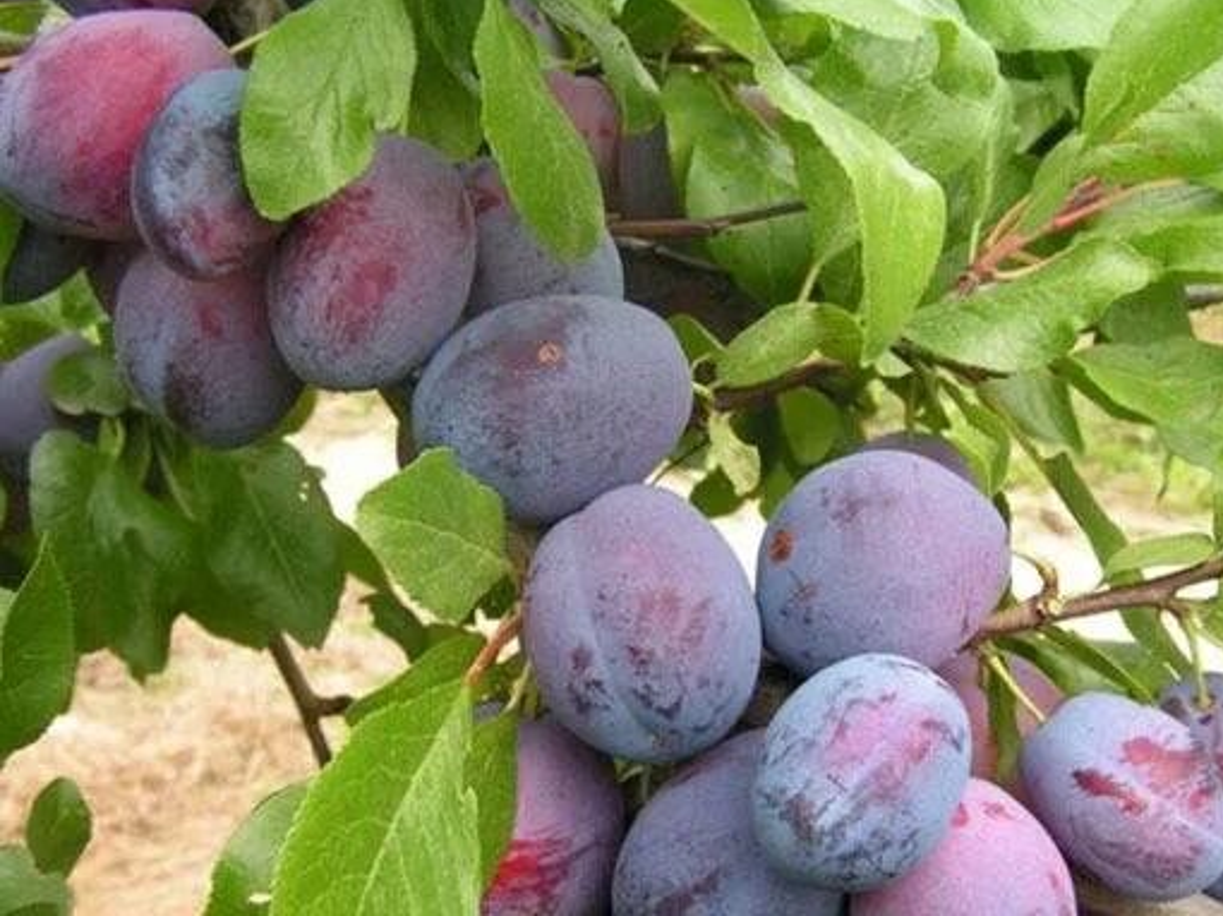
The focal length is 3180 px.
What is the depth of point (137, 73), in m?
0.575
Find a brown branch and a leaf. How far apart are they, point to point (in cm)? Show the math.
Brown branch: pixel (701, 224), depth ≈ 64.5 cm
Leaf: pixel (535, 140), depth ≈ 57.0 cm
Difference in the image plane ≈ 3.1 cm
Depth difference = 64.5 - 57.0 = 7.5 cm
Distance = √(difference in the image plane² + depth difference²) = √(3.1² + 7.5²) = 8.1 cm
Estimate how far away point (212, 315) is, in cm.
59.5
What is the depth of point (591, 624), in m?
0.532
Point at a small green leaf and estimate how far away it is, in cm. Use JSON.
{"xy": [1032, 310], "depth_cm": 59.8}
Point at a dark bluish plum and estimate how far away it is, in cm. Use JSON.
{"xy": [557, 401], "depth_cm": 55.6}
